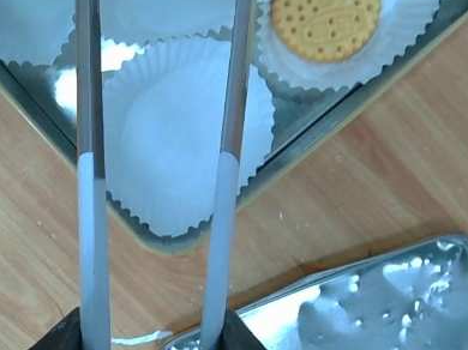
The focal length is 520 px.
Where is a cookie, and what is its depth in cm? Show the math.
Location: (324, 8)
Endpoints: (270, 14), (378, 14)
Size in the image = 378 - 270 = 108 px
Physical size: about 4.9 cm
Depth = focal length * physical size / size in the image = 520 * 4.9 / 108 = 23.6 cm
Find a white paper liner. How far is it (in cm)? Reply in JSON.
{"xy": [165, 90], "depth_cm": 24.1}
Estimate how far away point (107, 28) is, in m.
0.24
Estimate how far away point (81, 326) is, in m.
0.12
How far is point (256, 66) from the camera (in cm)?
23.4
